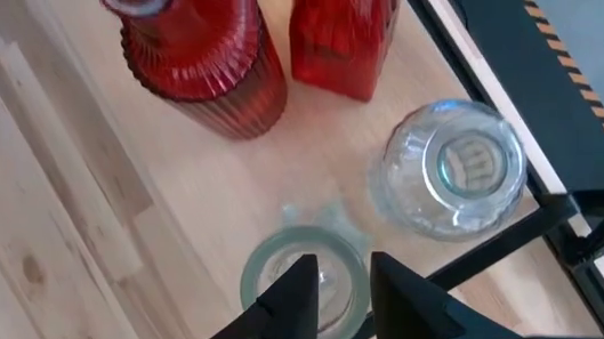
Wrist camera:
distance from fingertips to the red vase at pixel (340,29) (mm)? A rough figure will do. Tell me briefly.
My estimate: 109 millimeters.
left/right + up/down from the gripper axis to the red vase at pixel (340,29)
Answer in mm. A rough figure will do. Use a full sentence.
Move the gripper 3 millimeters to the right and 72 millimeters up.
